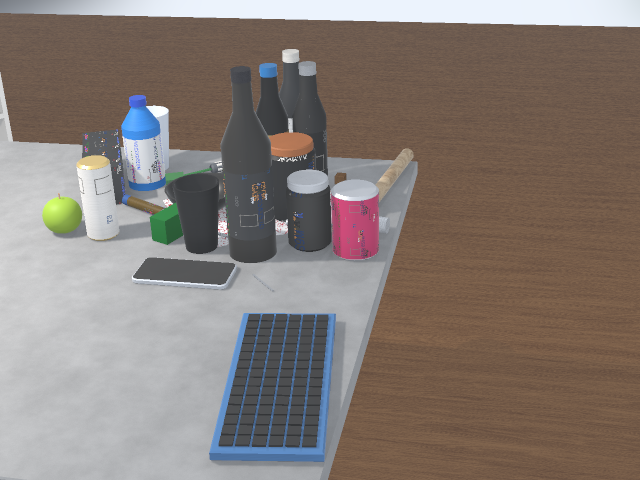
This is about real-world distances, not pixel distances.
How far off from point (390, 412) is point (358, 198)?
1188mm

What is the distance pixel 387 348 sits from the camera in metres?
2.798

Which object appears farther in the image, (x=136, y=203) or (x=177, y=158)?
(x=177, y=158)

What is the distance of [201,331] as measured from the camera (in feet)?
4.421

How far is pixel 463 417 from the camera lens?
8.211 ft

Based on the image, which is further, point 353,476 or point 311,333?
point 353,476

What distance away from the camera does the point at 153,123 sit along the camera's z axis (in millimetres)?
1744

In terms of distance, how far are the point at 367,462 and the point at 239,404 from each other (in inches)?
49.41

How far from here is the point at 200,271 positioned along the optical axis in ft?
4.872

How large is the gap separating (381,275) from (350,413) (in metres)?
1.131

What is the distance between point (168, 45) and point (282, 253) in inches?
174.02

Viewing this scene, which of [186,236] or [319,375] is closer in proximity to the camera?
[319,375]

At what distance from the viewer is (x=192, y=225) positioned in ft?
5.002

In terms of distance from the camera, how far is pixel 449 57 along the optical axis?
17.518 ft

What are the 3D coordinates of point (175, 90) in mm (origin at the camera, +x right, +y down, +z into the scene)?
(-738, -764, 4970)

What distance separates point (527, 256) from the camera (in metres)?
3.268

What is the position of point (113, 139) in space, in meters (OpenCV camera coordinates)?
(-0.385, -0.188, 1.815)
